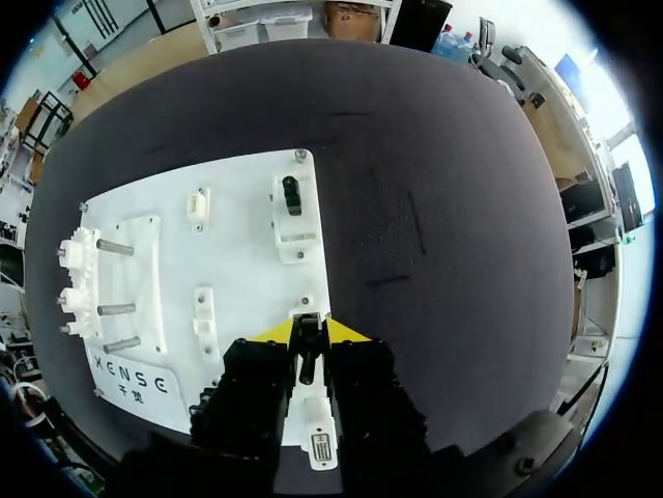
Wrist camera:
is the surface at column 342, row 112 closer than 10cm to the camera
True or false?
False.
Judge whether the surface at column 441, row 383 lies more than 8cm away from the camera. True or false?
True.
Which one is farther, camera-wise: the surface at column 422, row 231 or the surface at column 182, row 326?
surface at column 422, row 231
How far is the surface at column 153, row 214 from where the picture was taken in cm? Leave out the unit.
15.5
Work out how far the surface at column 467, row 376 is from the surface at column 153, row 214. I need it in cm. Leave out the unit.
33.6
Checking: how far is the surface at column 415, row 340 from my camera right now in cm? Leave out the unit.
15.5
Judging from the image, how far is the surface at column 342, row 112 from the surface at column 422, row 231 in cm? Leave out the unit.
13.7
Has the surface at column 467, row 376 got more than 30cm of space between it and the camera? True or false?
False.
